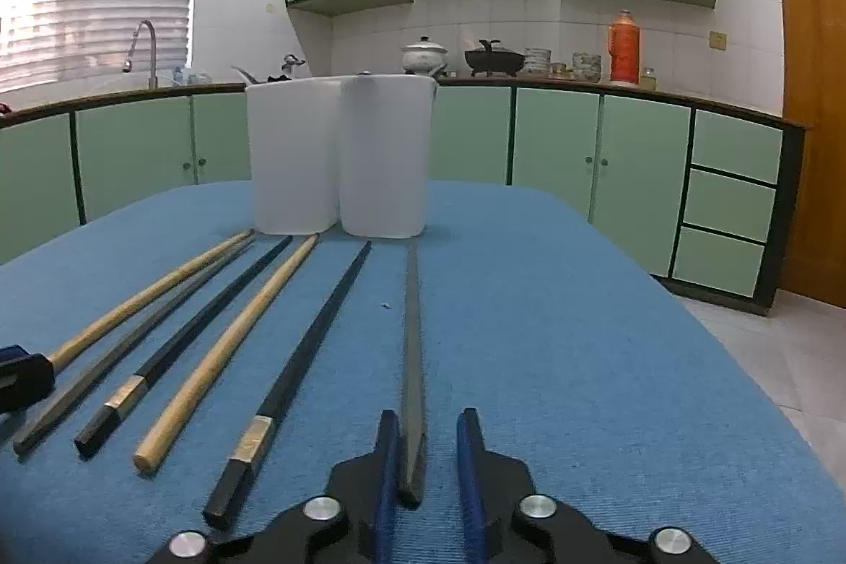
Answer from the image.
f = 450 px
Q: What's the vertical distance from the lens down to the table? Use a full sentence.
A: The lens's height over the table is 0.091 meters.
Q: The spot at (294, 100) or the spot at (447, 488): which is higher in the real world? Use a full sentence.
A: The one that's higher is the spot at (294, 100).
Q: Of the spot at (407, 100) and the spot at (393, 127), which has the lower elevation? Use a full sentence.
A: Of the spot at (407, 100) and the spot at (393, 127), the spot at (393, 127) is lower.
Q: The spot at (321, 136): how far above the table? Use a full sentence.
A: Measured up from the table, the spot at (321, 136) is at 0.076 meters.
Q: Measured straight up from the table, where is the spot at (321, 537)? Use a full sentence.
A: Measured up from the table, the spot at (321, 537) is at 0.026 meters.
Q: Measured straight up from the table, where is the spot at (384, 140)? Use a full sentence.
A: The spot at (384, 140) is 0.072 meters above the table.
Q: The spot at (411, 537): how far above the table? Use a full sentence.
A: The spot at (411, 537) is 0.000 meters above the table.
